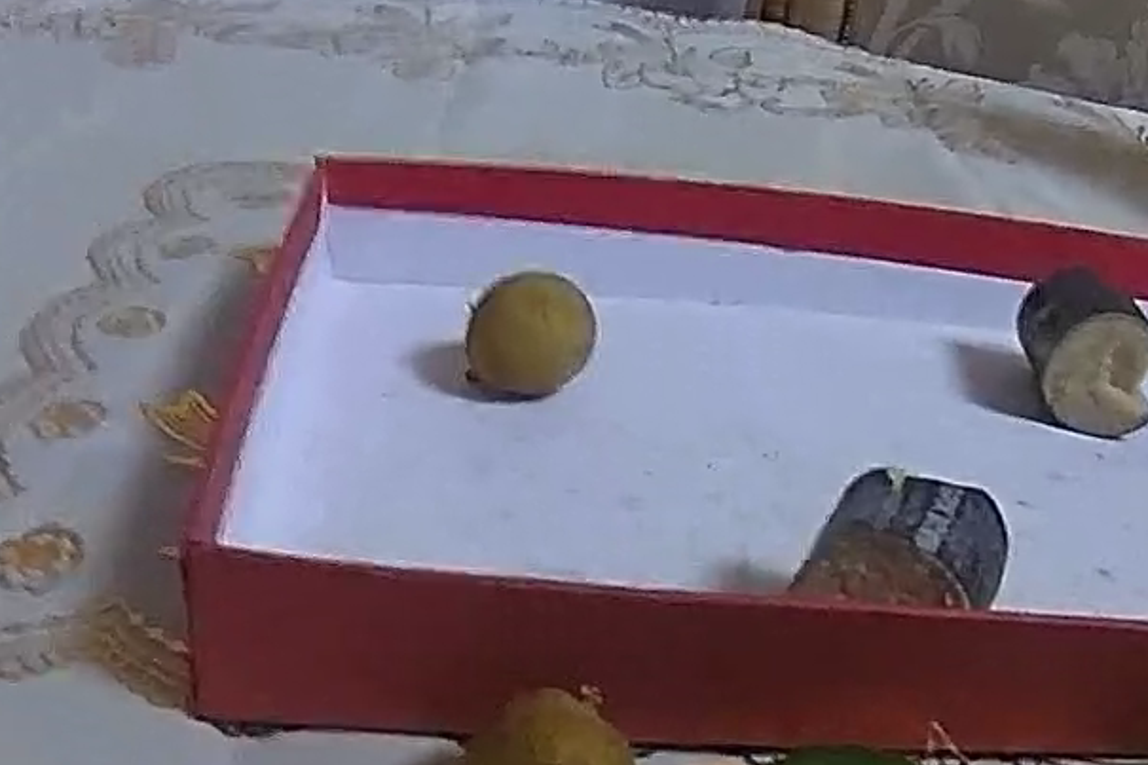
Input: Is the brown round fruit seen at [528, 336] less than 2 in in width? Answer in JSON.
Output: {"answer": true}
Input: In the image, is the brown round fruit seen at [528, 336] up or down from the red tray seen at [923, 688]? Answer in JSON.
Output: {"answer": "up"}
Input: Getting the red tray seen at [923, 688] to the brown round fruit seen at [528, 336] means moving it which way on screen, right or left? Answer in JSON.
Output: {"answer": "left"}
